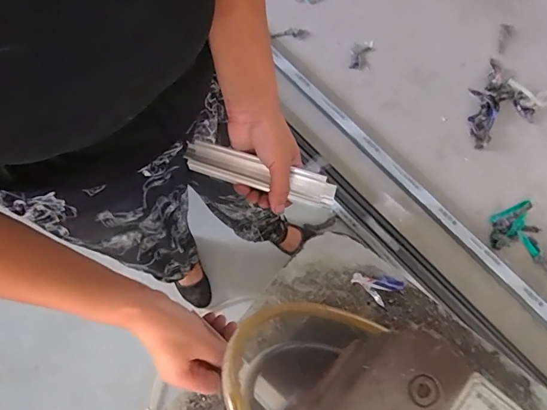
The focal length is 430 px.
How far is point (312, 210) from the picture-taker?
1395 millimetres

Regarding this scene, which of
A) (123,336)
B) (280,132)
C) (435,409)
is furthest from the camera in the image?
(123,336)

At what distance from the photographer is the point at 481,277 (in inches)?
53.42

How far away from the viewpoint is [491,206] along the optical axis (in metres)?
1.45

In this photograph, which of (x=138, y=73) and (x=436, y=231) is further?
(x=436, y=231)

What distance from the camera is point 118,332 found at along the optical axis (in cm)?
139.5

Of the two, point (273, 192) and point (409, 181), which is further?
point (409, 181)

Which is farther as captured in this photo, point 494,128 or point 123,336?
point 494,128

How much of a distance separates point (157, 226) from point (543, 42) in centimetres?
170.6

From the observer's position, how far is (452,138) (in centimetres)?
154.2

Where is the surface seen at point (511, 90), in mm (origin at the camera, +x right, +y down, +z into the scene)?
(867, -417, 1572)

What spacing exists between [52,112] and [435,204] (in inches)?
51.86

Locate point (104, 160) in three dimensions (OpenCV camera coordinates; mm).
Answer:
(-178, -47, 455)

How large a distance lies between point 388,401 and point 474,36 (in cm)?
179.8

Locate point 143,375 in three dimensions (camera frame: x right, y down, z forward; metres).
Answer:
(-0.407, 0.533, 1.350)

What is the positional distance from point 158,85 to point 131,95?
0.02 m

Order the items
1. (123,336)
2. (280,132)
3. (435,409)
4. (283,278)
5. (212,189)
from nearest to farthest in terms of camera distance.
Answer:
(435,409) → (280,132) → (283,278) → (212,189) → (123,336)

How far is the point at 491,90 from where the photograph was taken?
1591mm

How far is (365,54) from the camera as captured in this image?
164.8 cm

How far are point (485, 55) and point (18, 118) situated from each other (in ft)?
5.76

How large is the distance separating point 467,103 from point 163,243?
4.299ft

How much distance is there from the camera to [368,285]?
52.2 centimetres

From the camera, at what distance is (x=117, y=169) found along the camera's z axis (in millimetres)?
474
